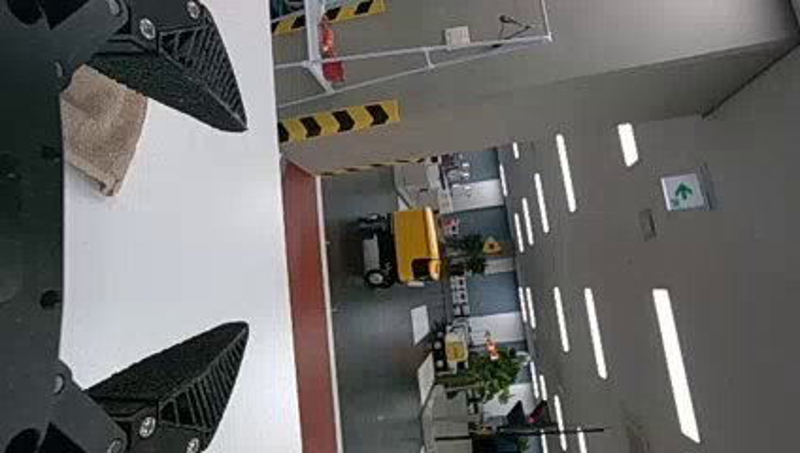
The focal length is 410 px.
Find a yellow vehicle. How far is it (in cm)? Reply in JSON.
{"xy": [400, 233], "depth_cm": 415.1}
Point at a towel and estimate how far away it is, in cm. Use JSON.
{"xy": [104, 108], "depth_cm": 30.5}
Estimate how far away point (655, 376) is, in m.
3.99
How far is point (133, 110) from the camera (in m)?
0.34
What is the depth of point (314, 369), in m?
2.63
